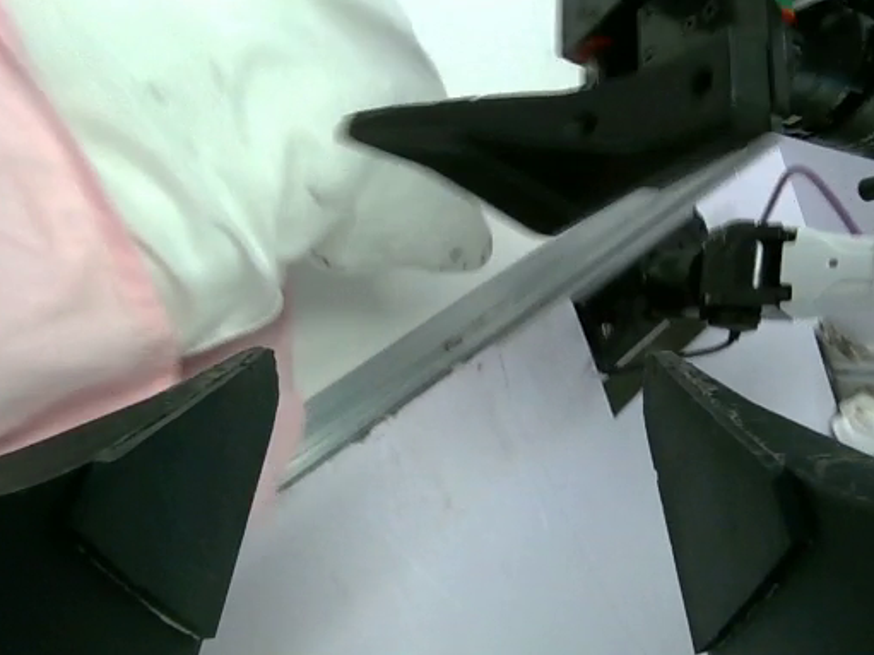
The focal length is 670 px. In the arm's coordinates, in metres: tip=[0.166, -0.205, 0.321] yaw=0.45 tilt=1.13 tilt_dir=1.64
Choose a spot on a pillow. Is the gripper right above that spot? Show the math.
Pillow: at (238, 77)
Going straight down, the gripper lands at: (153, 364)
Error right in the image ≈ -0.016 m, after correcting for the viewing angle (in raw pixels, the point is right of the landing spot)
Error up in the image ≈ 0.103 m
Image right, in the arm's axes = (cos(yaw), sin(yaw)) = (cos(0.45), sin(0.45)) = (0.900, 0.435)
Image up, in the arm's axes = (-sin(yaw), cos(yaw)) = (-0.435, 0.900)
Move = error right · image right + error up · image up = -0.016 · (0.900, 0.435) + 0.103 · (-0.435, 0.900) = (-0.059, 0.086) m
Goal = tip + move = (0.166, -0.205) + (-0.059, 0.086) = (0.107, -0.119) m
Length of the move = √((-0.059)² + 0.086²) = 0.104 m
Lined up (within 0.02 m)? 0.104 ≥ 0.02, so no
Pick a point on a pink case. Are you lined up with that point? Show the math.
Pink case: at (33, 300)
Going straight down, the gripper lands at: (153, 364)
Error right in the image ≈ -0.073 m
Error up in the image ≈ 0.020 m
Image right, in the arm's axes = (cos(yaw), sin(yaw)) = (cos(0.45), sin(0.45)) = (0.900, 0.435)
Image up, in the arm's axes = (-sin(yaw), cos(yaw)) = (-0.435, 0.900)
Move = error right · image right + error up · image up = -0.073 · (0.900, 0.435) + 0.020 · (-0.435, 0.900) = (-0.074, -0.014) m
Goal = tip + move = (0.166, -0.205) + (-0.074, -0.014) = (0.092, -0.219) m
Length of the move = √((-0.074)² + (-0.014)²) = 0.075 m
Lined up (within 0.02 m)? 0.075 ≥ 0.02, so no
